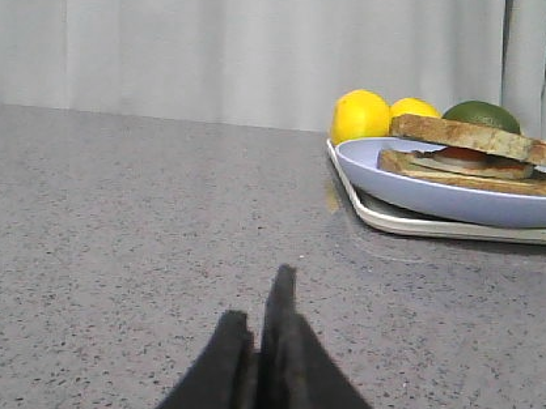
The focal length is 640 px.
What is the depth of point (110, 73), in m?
0.76
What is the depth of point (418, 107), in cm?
66.9
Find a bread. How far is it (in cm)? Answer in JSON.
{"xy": [544, 179], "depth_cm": 53.8}
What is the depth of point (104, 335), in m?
0.31
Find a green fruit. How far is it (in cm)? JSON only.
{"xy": [475, 111], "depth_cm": 66.3}
